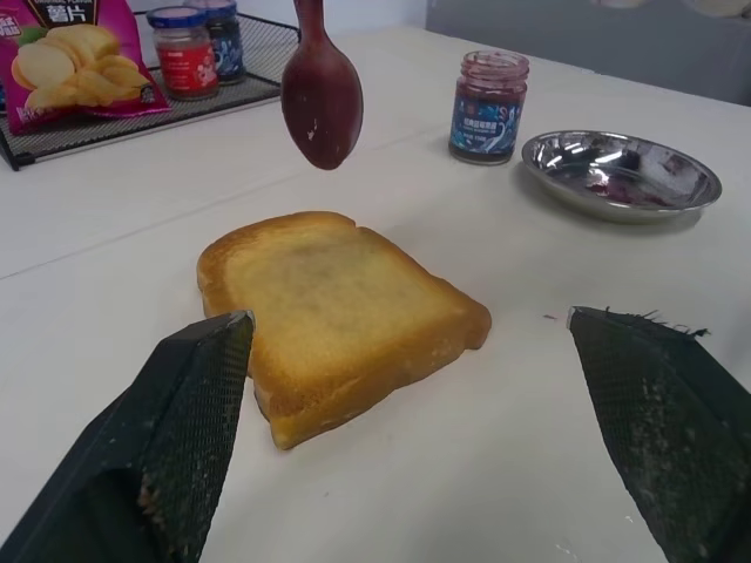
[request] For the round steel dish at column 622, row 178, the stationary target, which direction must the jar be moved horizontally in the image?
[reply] Right.
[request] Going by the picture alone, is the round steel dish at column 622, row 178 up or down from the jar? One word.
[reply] Down.
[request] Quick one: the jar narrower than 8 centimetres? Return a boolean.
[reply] True
